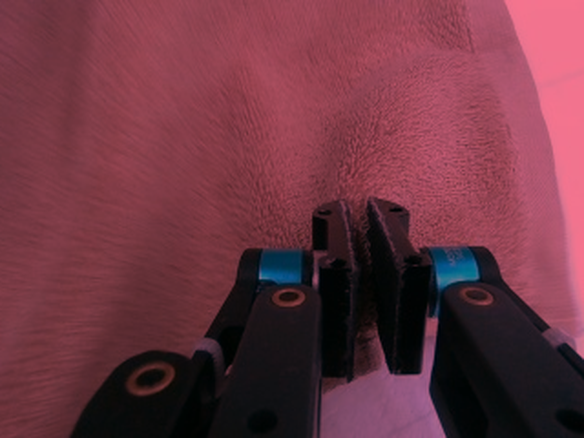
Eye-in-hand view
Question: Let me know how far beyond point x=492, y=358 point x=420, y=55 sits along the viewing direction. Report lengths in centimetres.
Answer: 11.1

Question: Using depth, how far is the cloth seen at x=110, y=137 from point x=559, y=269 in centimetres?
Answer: 17.1

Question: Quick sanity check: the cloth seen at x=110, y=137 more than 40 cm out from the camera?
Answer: no

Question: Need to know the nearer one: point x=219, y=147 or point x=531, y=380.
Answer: point x=531, y=380

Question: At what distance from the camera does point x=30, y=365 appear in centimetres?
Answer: 10.2

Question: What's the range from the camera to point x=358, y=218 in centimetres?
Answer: 12.1

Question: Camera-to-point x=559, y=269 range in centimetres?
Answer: 13.1

